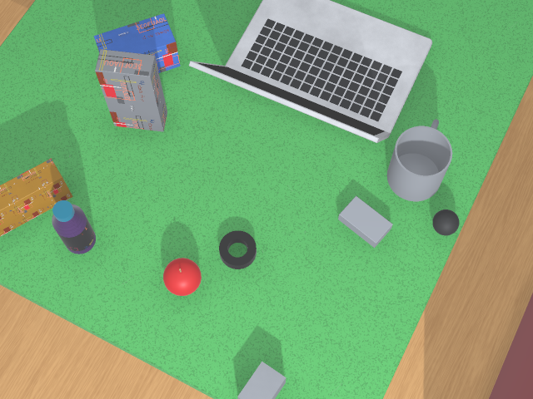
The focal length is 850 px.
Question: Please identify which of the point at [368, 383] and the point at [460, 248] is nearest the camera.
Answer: the point at [368, 383]

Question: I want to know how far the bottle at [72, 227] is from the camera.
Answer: 129 cm

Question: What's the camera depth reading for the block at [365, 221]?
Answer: 138 cm

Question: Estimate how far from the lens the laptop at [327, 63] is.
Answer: 151 cm

